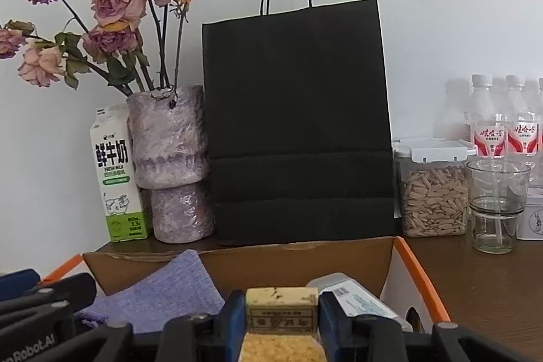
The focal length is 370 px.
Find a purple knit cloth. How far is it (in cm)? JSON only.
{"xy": [180, 289], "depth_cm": 32.6}
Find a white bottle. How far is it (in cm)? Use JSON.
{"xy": [488, 131], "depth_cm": 47.9}
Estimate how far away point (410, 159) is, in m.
0.467
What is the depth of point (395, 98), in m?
0.553
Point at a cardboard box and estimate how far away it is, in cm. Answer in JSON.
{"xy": [383, 265], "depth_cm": 33.3}
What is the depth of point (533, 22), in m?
0.455
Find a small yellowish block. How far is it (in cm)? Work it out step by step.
Location: (280, 310)
Edge pixels: (281, 287), (281, 333)
Size in pixels = 333 - 287 = 46 px
Physical size ≈ 1.8 cm
Distance = focal length · physical size / size in pixels = 370 · 1.8 / 46 = 14.5 cm
